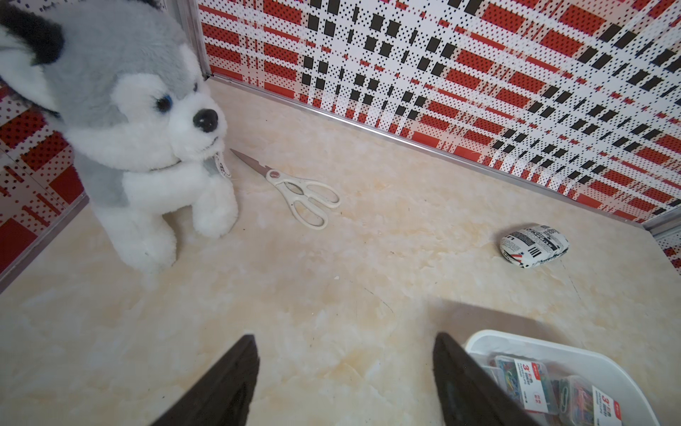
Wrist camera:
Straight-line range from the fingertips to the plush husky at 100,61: 20.3 centimeters.
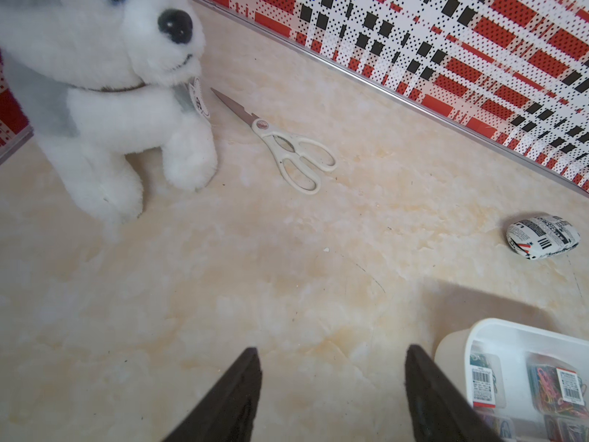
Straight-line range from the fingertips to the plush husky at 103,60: 19.4 centimeters.
